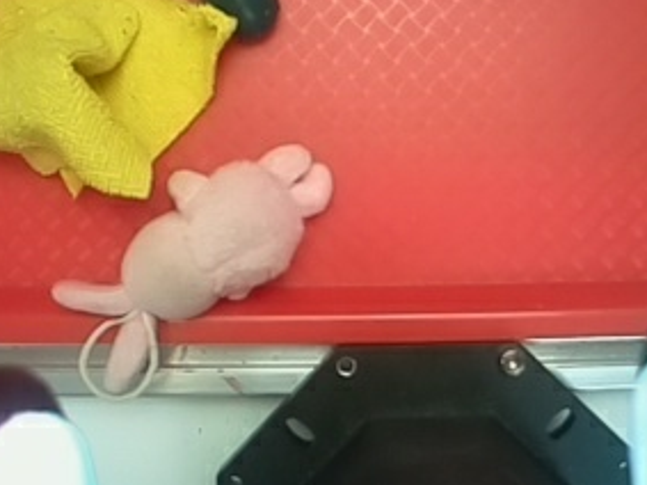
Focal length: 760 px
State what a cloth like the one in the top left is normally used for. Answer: It is normally used for wiping and cleaning surfaces.
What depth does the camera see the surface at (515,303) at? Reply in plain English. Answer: It's 27.8 cm away.
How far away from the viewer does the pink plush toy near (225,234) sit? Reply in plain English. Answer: Close to 26.6 cm.
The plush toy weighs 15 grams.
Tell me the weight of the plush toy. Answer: 15 grams
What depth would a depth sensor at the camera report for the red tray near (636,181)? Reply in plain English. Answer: Looks like 28.4 cm.
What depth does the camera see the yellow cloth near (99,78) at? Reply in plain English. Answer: It's about 28.0 cm away.
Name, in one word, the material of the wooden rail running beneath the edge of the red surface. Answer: Metal
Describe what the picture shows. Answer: A pink plush toy lies face down over the edge of a red textured surface, with a crumpled yellow cloth nearby and a black gripper part at the bottom.
